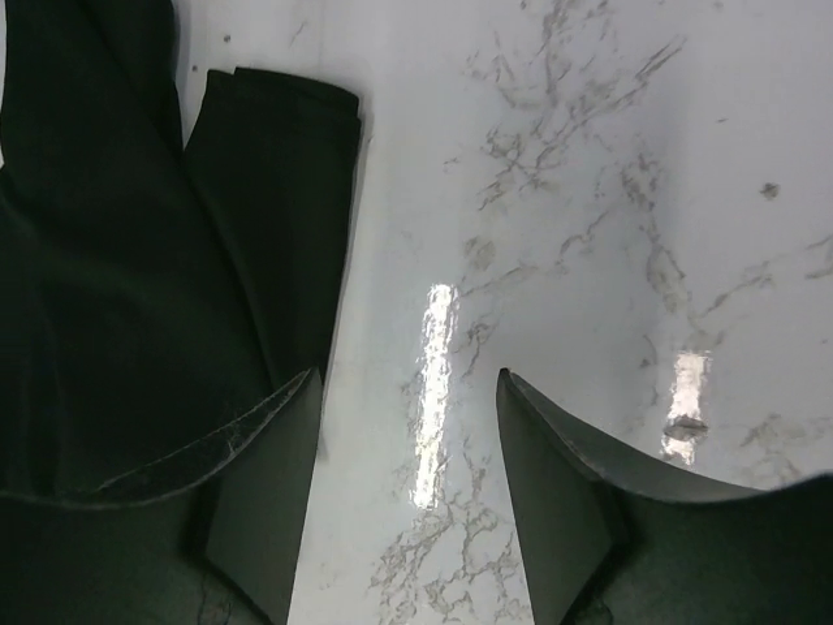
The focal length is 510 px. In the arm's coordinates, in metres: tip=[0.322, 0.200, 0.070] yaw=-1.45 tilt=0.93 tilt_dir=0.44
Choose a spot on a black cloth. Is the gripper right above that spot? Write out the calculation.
Black cloth: at (172, 276)
Going straight down, the gripper lands at: (464, 365)
Offset right in the picture ≈ -0.130 m
Offset up in the picture ≈ 0.038 m
Picture right, in the arm's axes = (cos(yaw), sin(yaw)) = (cos(-1.45), sin(-1.45)) = (0.121, -0.993)
Picture up, in the arm's axes = (-sin(yaw), cos(yaw)) = (0.993, 0.121)
Move = offset right × picture right + offset up × picture up = -0.130 × (0.121, -0.993) + 0.038 × (0.993, 0.121) = (0.022, 0.134) m
Goal = tip + move = (0.322, 0.200) + (0.022, 0.134) = (0.344, 0.334) m
Distance to move = √(0.022² + 0.134²) = 0.136 m
Lined up (within 0.02 m)? 0.136 ≥ 0.02, so no
